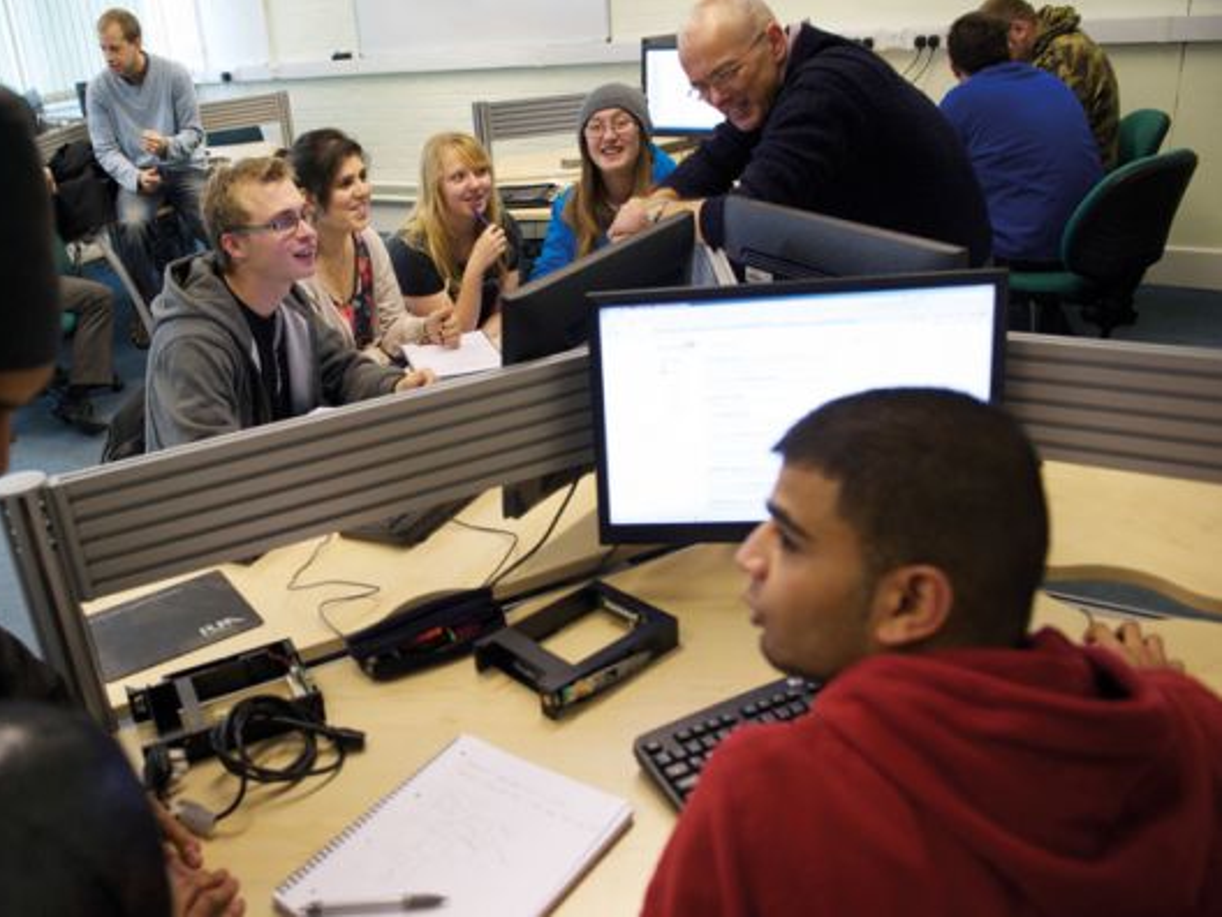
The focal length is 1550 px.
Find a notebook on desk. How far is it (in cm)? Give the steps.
Location: (170, 624)
Edges: (96, 649), (244, 598)
Size in pixels = √((244 - 96)² + (649 - 598)²) = 157 px
Actual size ≈ 18.4 cm
Depth = focal length × actual size / size in pixels = 1550 × 18.4 / 157 = 181.7 cm
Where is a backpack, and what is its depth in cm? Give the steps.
Location: (79, 191)
Edges: (75, 142), (84, 235)
Size in pixels = √((84 - 75)² + (235 - 142)²) = 93 px
Actual size ≈ 29.2 cm
Depth = focal length × actual size / size in pixels = 1550 × 29.2 / 93 = 486.7 cm
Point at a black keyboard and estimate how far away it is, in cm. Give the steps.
Location: (713, 728)
Edges: (646, 769), (813, 681)
Size in pixels = √((813 - 646)² + (769 - 681)²) = 189 px
Actual size ≈ 18.6 cm
Depth = focal length × actual size / size in pixels = 1550 × 18.6 / 189 = 152.5 cm
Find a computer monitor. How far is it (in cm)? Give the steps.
Location: (762, 383)
Edges: (595, 452), (1003, 285)
Size in pixels = √((1003 - 595)² + (452 - 285)²) = 441 px
Actual size ≈ 48.1 cm
Depth = focal length × actual size / size in pixels = 1550 × 48.1 / 441 = 169.1 cm
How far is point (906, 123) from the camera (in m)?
2.384
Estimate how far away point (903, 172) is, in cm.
241.3
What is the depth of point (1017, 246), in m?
3.668
